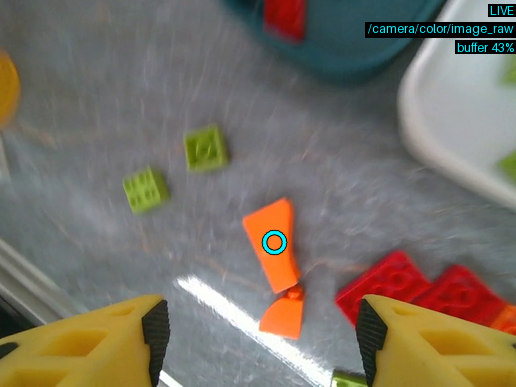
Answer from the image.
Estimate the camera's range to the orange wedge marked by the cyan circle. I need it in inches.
10 in
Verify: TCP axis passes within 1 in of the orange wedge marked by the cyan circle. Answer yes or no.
no
